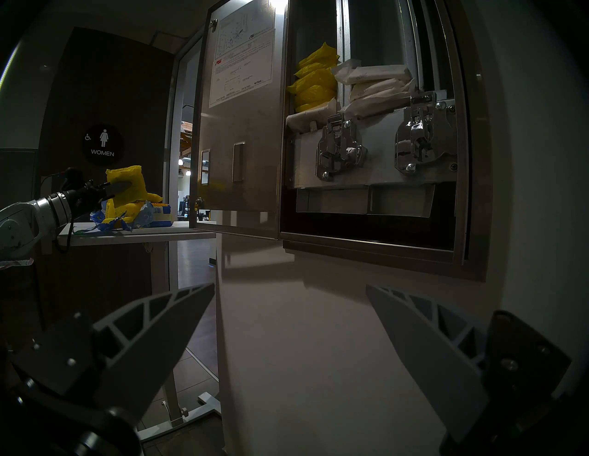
- Give the depth of the spot at pixel (x=300, y=178) relative to the camera.
- 39 centimeters
- How far off is the spot at pixel (x=115, y=261) from whoever took this picture?
- 143 centimeters
- Looking at this photo, what's the depth of the spot at pixel (x=168, y=26)?
- 131 centimeters
- Distance from the spot at pixel (x=115, y=261) to the spot at pixel (x=300, y=178)?
- 165 centimeters
- Find how much deeper the spot at pixel (x=85, y=282) is than the spot at pixel (x=289, y=256) in this image.
- 81 centimeters
- Is the spot at pixel (x=163, y=412) out past 60 centimeters from the camera? Yes or no?
- Yes
- what is distance of the spot at pixel (x=384, y=264) to the camera
- 32 centimeters
- distance the spot at pixel (x=163, y=412) and the spot at pixel (x=289, y=256)
- 126 centimeters
